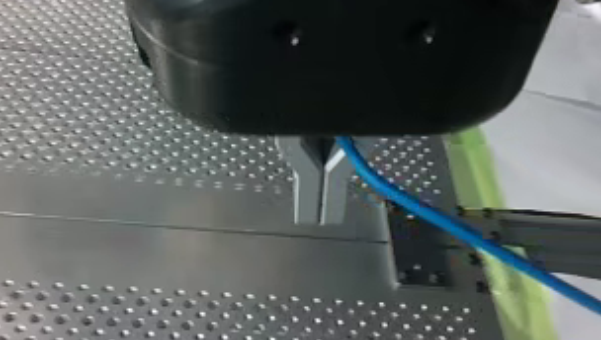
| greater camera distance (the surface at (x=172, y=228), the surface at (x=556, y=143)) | the surface at (x=556, y=143) |
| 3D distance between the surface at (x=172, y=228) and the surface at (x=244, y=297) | 0.10 m |
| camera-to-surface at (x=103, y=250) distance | 0.52 m |
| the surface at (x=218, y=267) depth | 0.54 m |
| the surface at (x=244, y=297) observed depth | 0.52 m |
